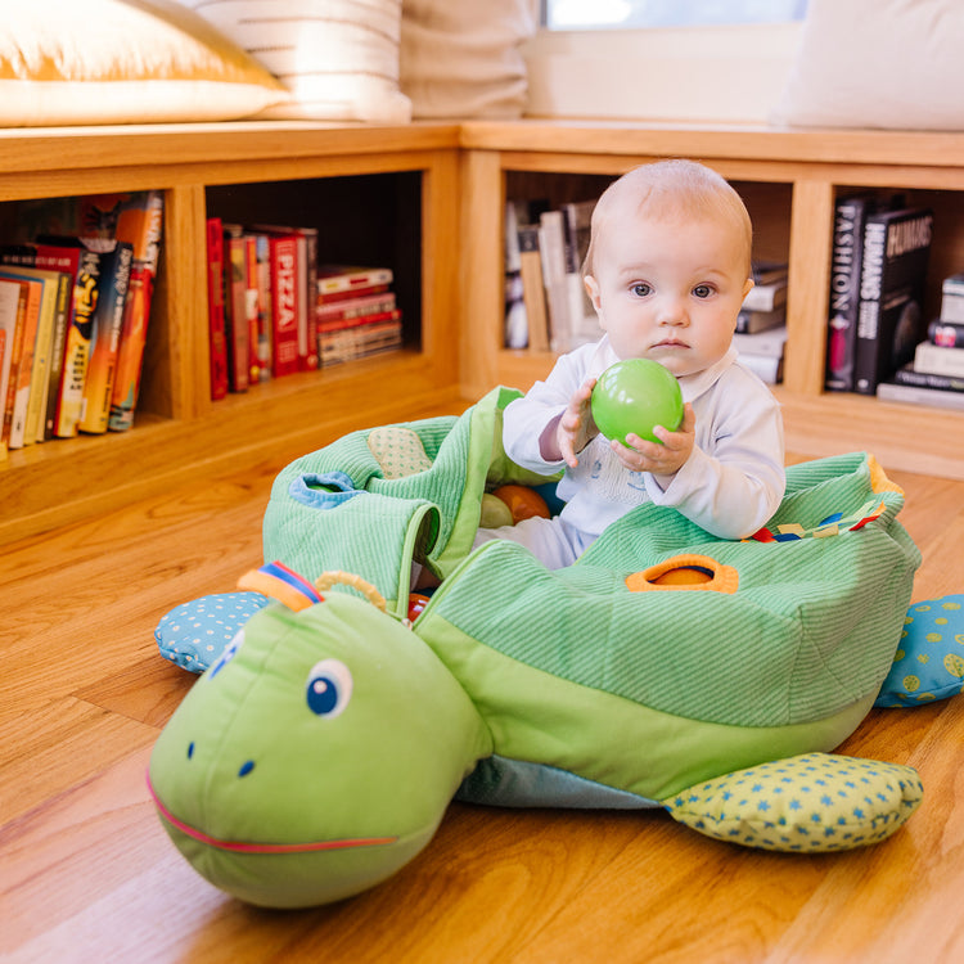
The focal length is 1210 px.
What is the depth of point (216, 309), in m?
1.78
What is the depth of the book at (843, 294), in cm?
184.3
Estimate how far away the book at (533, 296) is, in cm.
214.6
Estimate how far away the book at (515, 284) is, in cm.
217.0
